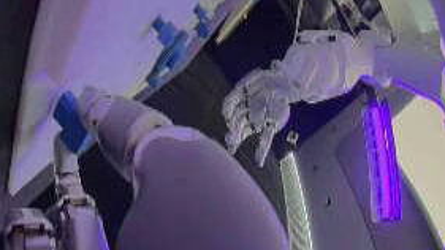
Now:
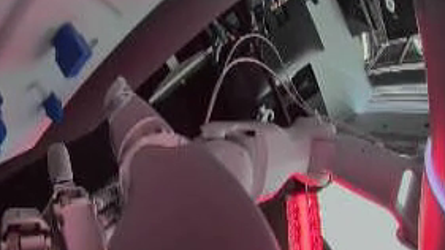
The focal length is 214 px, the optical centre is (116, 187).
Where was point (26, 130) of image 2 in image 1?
hidden
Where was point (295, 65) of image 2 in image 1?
out of view
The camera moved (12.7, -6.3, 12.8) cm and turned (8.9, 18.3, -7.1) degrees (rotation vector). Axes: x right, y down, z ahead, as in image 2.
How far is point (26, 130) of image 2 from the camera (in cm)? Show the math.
Match in image 1: hidden, so can't triangulate
Estimated depth ≈ 27.0 cm
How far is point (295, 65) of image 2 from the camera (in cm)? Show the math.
Match in image 1: out of view, so can't triangulate
Estimated depth ≈ 94.0 cm
